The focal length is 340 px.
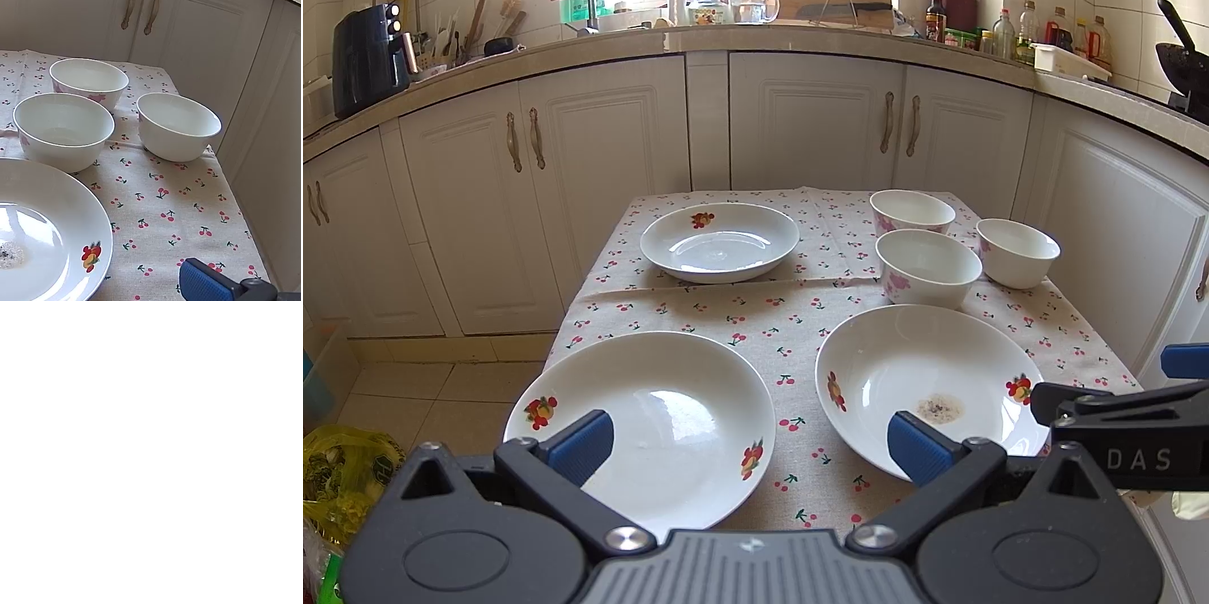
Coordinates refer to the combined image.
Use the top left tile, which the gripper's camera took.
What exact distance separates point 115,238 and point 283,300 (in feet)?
0.793

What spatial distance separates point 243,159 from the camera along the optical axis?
1.054m

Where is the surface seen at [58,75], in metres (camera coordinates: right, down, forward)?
(-0.130, -0.110, 0.483)

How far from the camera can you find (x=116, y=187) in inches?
14.77

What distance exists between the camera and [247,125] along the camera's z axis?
1051mm

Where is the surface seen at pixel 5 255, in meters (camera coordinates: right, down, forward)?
(-0.116, 0.085, 0.255)

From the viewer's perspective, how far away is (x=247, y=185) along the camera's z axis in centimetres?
102.3

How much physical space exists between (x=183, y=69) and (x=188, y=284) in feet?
2.994

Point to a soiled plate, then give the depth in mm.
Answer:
[0,243], 263 mm

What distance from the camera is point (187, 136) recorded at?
0.391 meters

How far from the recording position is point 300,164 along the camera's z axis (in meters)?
0.808

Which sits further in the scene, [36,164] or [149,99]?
[149,99]

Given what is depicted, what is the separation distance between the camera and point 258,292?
3.34 inches

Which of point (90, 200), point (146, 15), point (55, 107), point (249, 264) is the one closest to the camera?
point (90, 200)

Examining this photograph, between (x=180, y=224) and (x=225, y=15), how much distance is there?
0.749 m

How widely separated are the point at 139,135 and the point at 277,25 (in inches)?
26.63

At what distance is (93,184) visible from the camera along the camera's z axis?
0.367 m

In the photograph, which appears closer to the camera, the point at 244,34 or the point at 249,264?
the point at 249,264
